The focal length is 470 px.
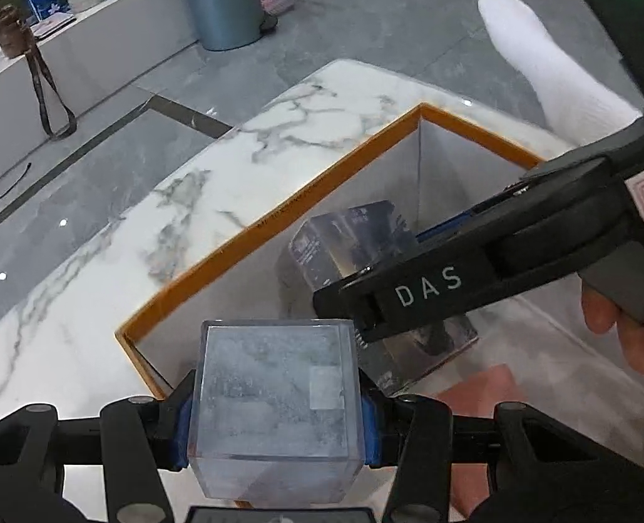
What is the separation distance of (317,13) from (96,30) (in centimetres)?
80.7

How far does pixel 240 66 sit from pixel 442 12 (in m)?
0.764

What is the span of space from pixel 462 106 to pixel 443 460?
1.416 feet

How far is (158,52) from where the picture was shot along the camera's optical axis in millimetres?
1481

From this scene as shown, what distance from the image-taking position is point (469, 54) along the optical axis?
1.289 meters

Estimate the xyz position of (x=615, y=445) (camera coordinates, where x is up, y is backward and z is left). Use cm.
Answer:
(-10.9, -22.7, -18.0)

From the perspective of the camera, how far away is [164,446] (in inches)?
3.66

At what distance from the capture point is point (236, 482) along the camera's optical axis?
0.109 metres

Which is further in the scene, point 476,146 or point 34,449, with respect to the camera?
point 476,146

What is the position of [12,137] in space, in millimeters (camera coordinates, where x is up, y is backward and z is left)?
(403, -1218, 977)

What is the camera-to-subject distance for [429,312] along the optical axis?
0.130m

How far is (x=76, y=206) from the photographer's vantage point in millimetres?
1089

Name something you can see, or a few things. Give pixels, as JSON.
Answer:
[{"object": "illustrated box", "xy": [353, 246]}, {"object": "clear plastic cube box", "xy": [275, 396]}, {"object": "orange-rimmed white box", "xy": [278, 221]}]

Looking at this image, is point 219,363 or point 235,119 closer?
point 219,363

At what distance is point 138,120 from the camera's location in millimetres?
1292

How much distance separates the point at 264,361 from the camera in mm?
122

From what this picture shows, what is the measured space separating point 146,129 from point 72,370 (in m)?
1.097

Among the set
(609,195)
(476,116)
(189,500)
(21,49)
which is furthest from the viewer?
(21,49)
